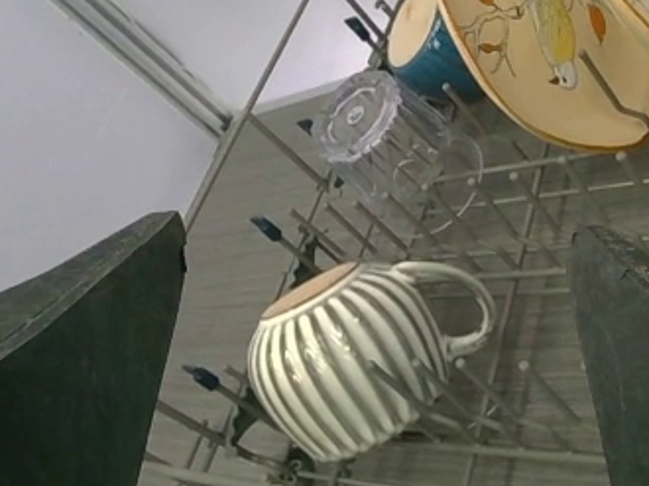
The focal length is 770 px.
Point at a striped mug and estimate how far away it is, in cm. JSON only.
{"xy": [354, 321], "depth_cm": 36.7}
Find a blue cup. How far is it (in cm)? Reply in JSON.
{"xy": [425, 60], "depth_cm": 50.3}
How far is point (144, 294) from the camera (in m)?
0.128
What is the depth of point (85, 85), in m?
0.829
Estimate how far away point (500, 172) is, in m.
0.520
